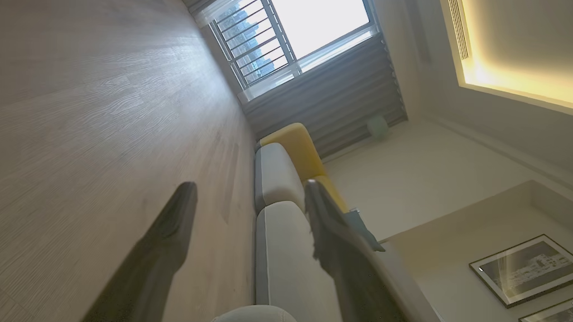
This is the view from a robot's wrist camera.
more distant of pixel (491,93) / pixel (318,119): pixel (318,119)
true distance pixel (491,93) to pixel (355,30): 1.73 m
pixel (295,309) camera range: 1.17 m
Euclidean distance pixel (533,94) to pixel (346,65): 1.89 m
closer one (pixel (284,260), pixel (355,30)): pixel (284,260)
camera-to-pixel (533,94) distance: 2.39 m
